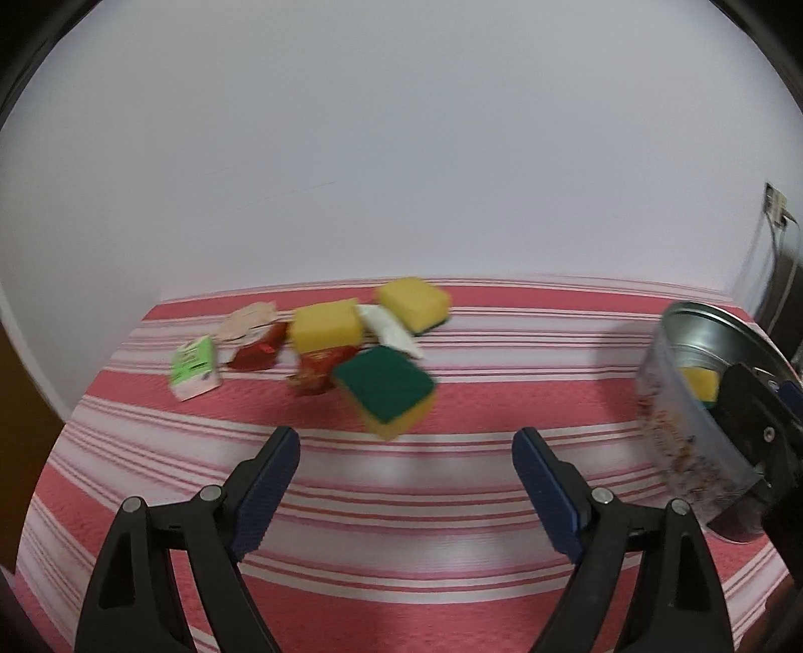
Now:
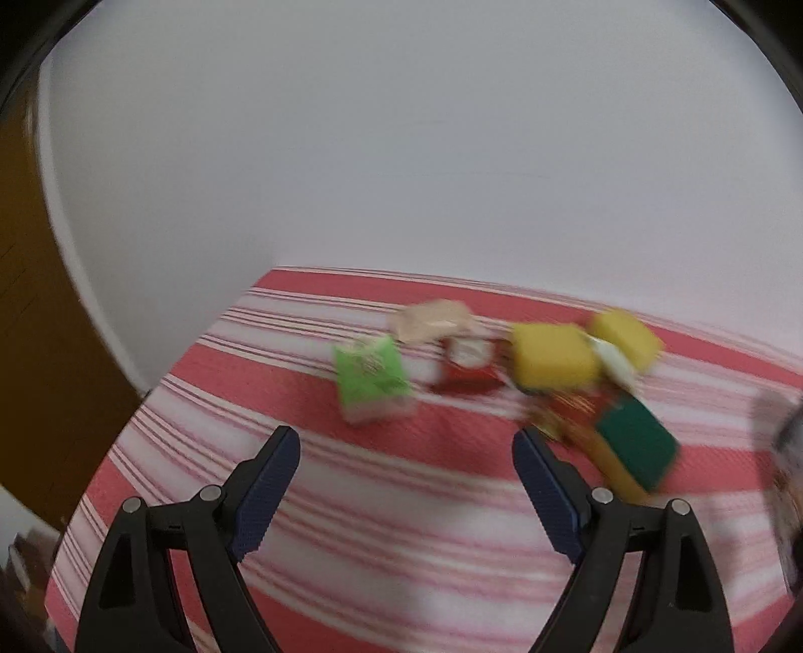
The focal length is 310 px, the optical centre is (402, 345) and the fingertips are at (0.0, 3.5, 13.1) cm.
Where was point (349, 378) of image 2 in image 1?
[175, 369]
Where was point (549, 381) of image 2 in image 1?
[316, 345]
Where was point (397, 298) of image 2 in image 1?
[235, 309]
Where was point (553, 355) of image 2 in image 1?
[318, 325]
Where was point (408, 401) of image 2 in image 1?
[212, 378]
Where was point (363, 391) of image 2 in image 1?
[182, 375]
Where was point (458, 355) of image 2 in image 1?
[248, 339]
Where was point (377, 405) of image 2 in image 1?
[192, 384]
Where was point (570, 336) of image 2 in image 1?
[341, 308]
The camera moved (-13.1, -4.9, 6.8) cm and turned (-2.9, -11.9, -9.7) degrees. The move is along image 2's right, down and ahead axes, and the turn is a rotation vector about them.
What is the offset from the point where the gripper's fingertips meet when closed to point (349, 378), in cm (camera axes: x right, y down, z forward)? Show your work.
Same point in image 1: (175, 369)
Lens distortion: too large to triangulate
Depth by eye ≈ 22.6 cm
Right of the camera = (x - centre x) × depth / focal length = (349 - 402) × 22.6 / 310 = -3.9 cm
Down from the camera = (y - centre y) × depth / focal length = (378 - 345) × 22.6 / 310 = 2.4 cm
Offset = (right, down, depth) - fingertips = (-3.9, 2.4, 22.6) - (0.0, 3.5, 13.1) = (-3.9, -1.1, 9.5) cm
Between the fingers? no
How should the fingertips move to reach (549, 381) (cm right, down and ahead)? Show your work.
Same point in image 1: (316, 345)
Lens distortion: too large to triangulate
Depth by eye ≈ 21.3 cm
Right of the camera ≈ 11.0 cm
Down from the camera ≈ 2.7 cm
Offset = (right, down, depth) - fingertips = (11.0, 2.7, 21.3) - (0.0, 3.5, 13.1) = (11.0, -0.8, 8.2) cm
Between the fingers? no
